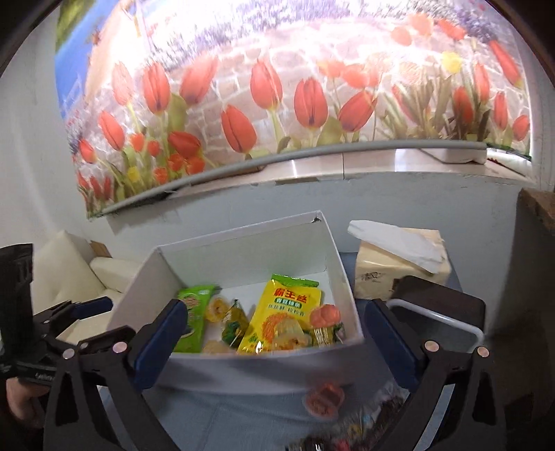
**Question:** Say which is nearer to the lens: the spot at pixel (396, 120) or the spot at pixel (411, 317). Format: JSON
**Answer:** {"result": "spot at pixel (411, 317)"}

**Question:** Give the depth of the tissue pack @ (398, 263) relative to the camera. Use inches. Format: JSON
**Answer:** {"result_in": 9.2}

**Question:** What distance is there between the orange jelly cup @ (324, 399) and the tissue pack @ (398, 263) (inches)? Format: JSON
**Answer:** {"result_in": 7.2}

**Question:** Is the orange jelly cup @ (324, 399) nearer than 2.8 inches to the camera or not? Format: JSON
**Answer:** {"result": false}

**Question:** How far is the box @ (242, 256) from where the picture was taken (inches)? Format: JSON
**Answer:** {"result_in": 13.5}

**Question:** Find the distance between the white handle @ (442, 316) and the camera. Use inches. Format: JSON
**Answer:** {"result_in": 6.4}

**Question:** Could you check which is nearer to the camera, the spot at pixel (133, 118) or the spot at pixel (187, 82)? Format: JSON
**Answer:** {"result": "spot at pixel (187, 82)"}

